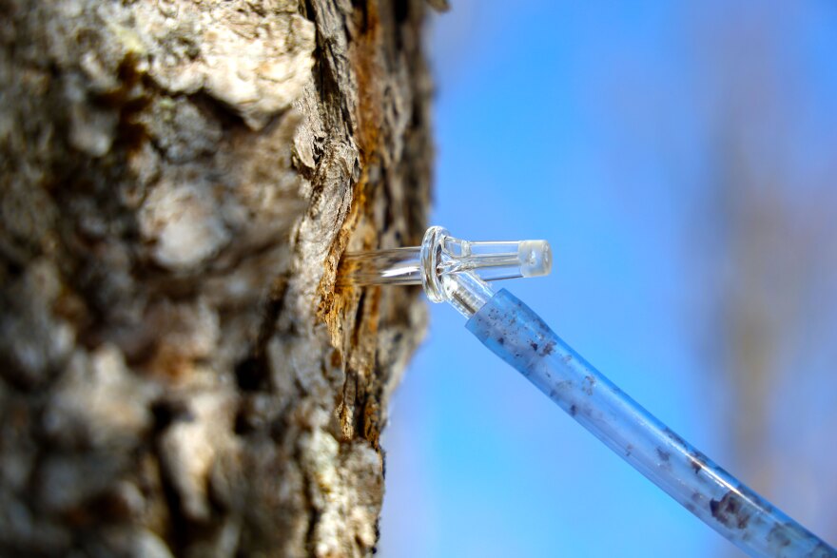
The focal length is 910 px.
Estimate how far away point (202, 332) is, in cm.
15.4
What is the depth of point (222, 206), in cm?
16.0
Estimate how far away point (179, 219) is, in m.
0.156
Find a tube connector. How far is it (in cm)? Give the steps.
Location: (450, 266)
Opposite edges: (341, 270), (551, 264)
Size in the image = sqrt((551 - 341)^2 + (270 - 264)^2) = 210 px
Real size: about 4.7 cm
Depth = focal length * real size / size in the image = 910 * 4.7 / 210 = 20.4 cm
